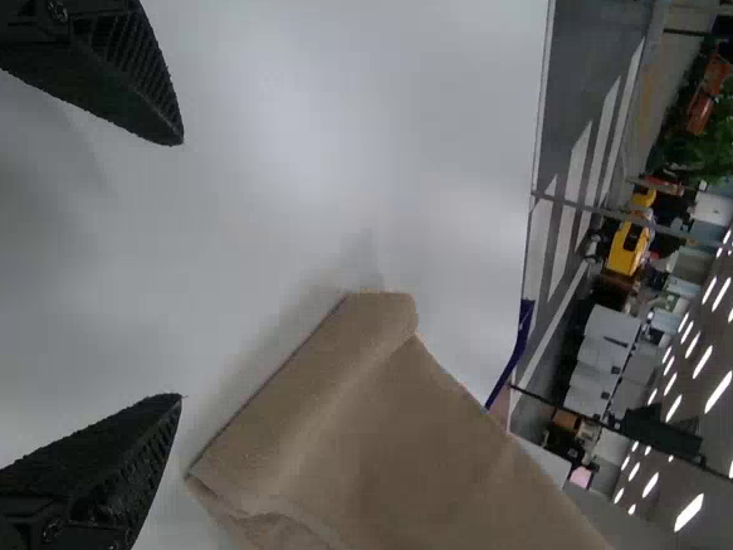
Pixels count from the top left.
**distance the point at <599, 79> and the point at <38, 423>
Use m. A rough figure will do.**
As the crow flies, the point at <599, 79> to the point at <38, 423> is 5.0 meters.

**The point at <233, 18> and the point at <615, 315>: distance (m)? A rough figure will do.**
From the point at <233, 18> to the point at <615, 315> it is 8.9 meters.

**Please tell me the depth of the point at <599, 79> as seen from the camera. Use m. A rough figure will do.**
The point at <599, 79> is at a depth of 4.3 meters.

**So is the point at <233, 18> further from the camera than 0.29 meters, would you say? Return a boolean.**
False

